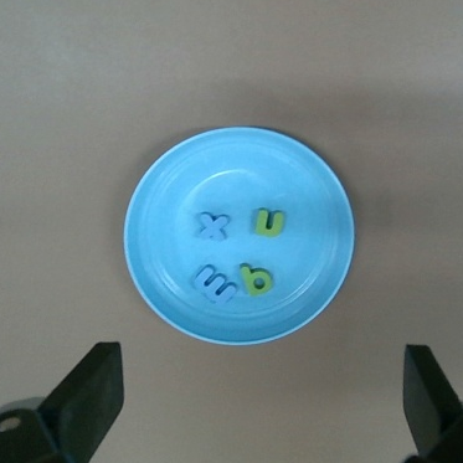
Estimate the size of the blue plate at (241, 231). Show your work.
Real size ≈ 19.8 cm
Edges: (124, 235), (353, 235)
Size in pixels = 353 - 124 = 229 px
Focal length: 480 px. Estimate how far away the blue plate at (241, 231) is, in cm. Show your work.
Depth = focal length · real size / size in pixels = 480 · 19.8 / 229 = 41.5 cm
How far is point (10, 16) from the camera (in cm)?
38.4
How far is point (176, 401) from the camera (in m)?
0.475
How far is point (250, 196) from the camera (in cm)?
43.4
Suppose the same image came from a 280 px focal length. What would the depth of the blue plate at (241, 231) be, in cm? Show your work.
Depth = focal length · real size / size in pixels = 280 · 19.8 / 229 = 24.2 cm
